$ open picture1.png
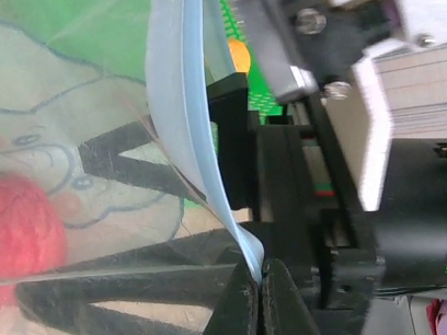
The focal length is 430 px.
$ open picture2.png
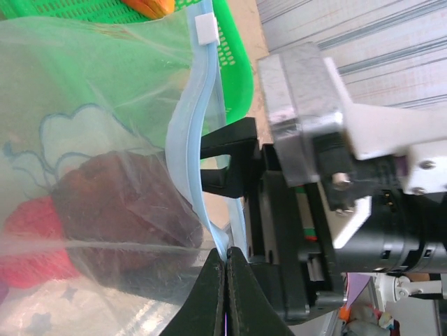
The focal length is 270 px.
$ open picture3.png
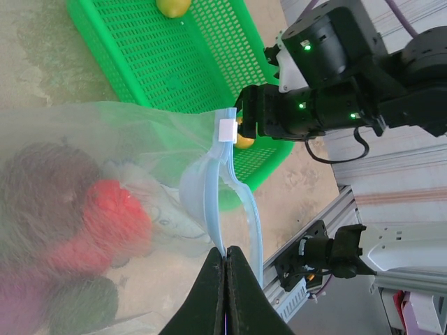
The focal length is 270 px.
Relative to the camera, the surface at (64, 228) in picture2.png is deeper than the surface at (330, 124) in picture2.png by 20.7 cm.
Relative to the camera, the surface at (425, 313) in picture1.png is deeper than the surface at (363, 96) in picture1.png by 75.9 cm.
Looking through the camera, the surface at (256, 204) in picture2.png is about 17.2 cm away.
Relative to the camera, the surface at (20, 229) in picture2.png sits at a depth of 26.1 cm.
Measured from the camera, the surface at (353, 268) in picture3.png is 47.5 cm away.
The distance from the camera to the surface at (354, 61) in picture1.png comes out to 9.7 cm.
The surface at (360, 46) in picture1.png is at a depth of 9.5 cm.
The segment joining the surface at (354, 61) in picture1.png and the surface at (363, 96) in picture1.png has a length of 1.3 cm.
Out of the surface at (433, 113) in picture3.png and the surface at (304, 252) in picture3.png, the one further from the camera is the surface at (304, 252) in picture3.png.
